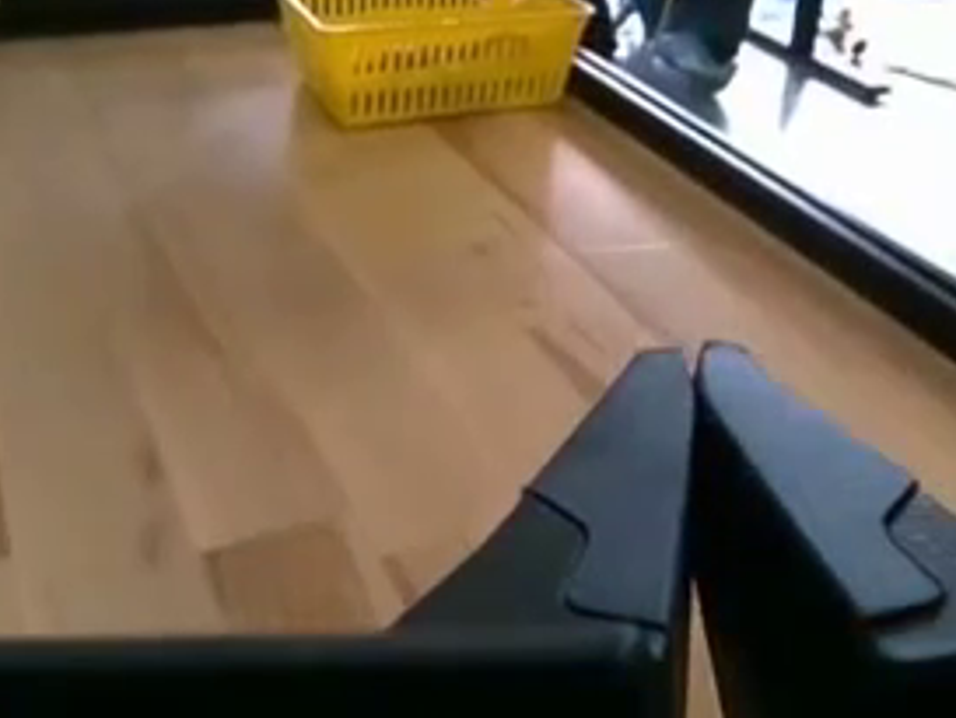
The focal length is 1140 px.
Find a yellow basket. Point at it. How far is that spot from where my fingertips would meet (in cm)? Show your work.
Where the fingertips would meet: at (702, 394), depth ≈ 10.9 cm
Yellow basket: at (442, 40), depth ≈ 58.4 cm
Forward = object depth - fingertip depth = 58.4 - 10.9 = 47.5 cm
Right of the fingertips ≈ -8.7 cm
Down from the fingertips ≈ -10.1 cm
Straight-line distance = √(forward² + right² + down²) = √(47.5² + (-8.7)² + (-10.1)²) = 49.3 cm
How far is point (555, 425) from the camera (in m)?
0.38
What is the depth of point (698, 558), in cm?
8.8
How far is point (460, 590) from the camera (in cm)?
6.2
